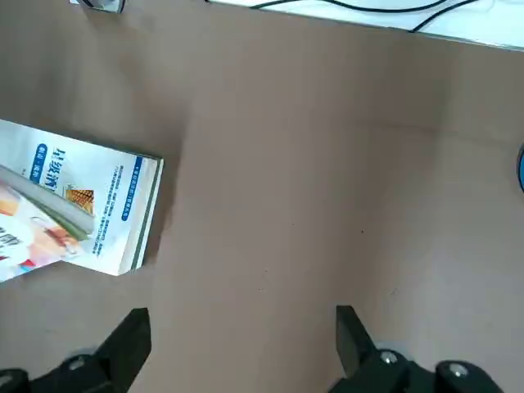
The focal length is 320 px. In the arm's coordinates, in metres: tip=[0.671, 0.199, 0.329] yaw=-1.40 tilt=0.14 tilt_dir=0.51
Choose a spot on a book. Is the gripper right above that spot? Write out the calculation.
Book: pixel (113, 183)
Going straight down, the gripper lands at: (268, 238)
Offset right in the image ≈ -0.210 m
Offset up in the image ≈ 0.080 m
Image right, in the arm's axes = (cos(yaw), sin(yaw)) = (cos(-1.40), sin(-1.40)) = (0.170, -0.985)
Image up, in the arm's axes = (-sin(yaw), cos(yaw)) = (0.985, 0.170)
Move = offset right · image right + offset up · image up = -0.210 · (0.170, -0.985) + 0.080 · (0.985, 0.170) = (0.043, 0.220) m
Goal = tip + move = (0.671, 0.199) + (0.043, 0.220) = (0.714, 0.419) m
Length of the move = √(0.043² + 0.220²) = 0.224 m
Lined up (within 0.02 m)? 0.224 ≥ 0.02, so no
